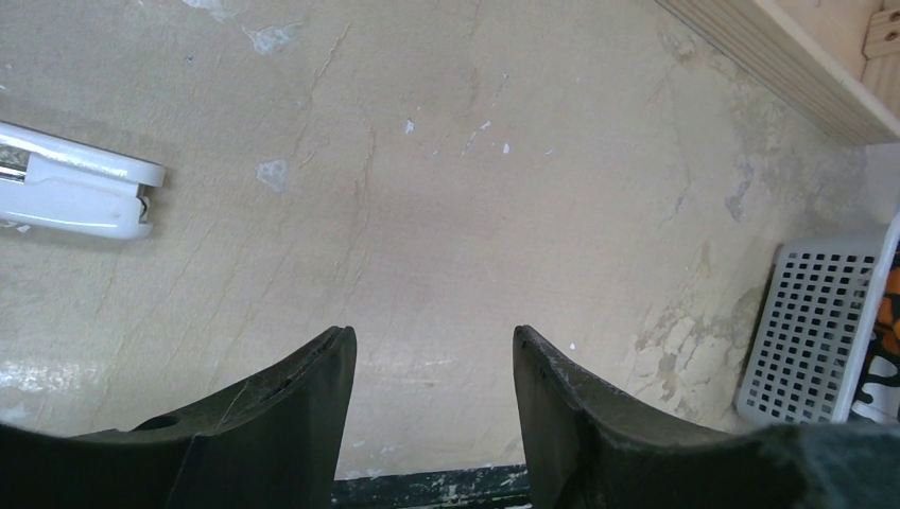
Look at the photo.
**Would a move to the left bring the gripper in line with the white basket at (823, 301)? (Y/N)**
N

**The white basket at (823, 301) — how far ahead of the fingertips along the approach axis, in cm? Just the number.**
17.1

